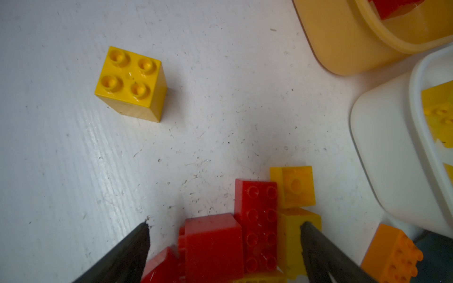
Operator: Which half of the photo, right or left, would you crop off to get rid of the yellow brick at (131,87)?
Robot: Left.
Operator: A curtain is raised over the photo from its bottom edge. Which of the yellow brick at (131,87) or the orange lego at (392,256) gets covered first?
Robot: The orange lego.
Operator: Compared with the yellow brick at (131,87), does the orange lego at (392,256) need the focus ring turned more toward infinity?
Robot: Yes.
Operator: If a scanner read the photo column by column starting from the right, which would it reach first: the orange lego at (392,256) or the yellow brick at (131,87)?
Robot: The orange lego.
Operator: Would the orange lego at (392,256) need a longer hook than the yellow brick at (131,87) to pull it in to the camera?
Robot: Yes.
